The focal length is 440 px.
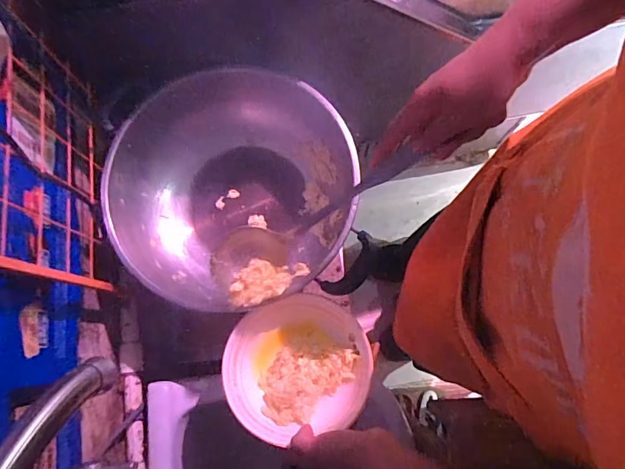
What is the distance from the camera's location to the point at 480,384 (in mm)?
461

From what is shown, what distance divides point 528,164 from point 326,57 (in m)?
0.357

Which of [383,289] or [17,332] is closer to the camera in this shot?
[17,332]

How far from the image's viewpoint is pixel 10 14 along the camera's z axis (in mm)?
475

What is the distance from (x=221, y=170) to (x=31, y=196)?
0.887ft

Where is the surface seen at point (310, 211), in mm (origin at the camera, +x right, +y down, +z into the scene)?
(-3, -35, 660)

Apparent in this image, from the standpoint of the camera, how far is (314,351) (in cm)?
55.1

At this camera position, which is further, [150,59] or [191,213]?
[191,213]

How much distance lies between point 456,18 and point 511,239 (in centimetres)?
43.4

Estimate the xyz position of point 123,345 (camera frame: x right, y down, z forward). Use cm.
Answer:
(-26.9, 15.7, 62.1)

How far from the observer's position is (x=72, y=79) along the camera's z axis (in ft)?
1.781

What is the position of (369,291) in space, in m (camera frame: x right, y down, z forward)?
(0.157, 0.158, 1.207)

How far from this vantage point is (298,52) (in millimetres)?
588

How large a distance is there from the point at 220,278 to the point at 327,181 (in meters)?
0.227

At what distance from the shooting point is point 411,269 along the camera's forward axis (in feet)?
2.270

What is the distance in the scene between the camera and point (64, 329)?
513mm

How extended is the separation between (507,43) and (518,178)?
10.4cm

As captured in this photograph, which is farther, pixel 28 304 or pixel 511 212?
pixel 28 304

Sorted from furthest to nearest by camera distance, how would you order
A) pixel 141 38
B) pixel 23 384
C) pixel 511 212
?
pixel 141 38, pixel 23 384, pixel 511 212

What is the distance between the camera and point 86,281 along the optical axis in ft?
1.653

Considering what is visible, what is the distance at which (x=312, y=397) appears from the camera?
0.524 meters

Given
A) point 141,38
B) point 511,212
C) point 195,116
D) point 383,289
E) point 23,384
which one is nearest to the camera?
point 511,212

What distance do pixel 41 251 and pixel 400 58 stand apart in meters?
0.534
